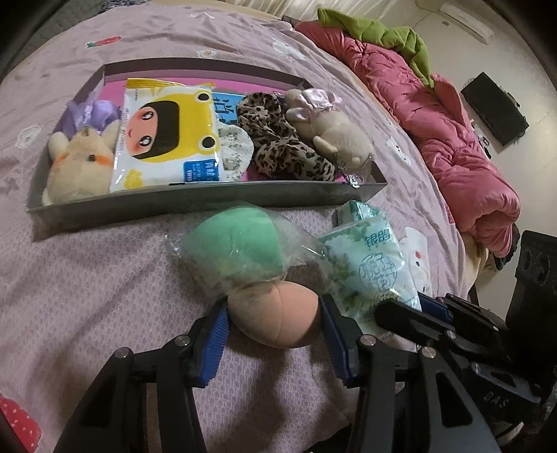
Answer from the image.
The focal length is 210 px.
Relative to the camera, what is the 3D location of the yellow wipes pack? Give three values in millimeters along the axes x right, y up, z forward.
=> -69, 69, 111
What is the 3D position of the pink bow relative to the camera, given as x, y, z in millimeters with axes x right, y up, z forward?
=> 42, 131, 161
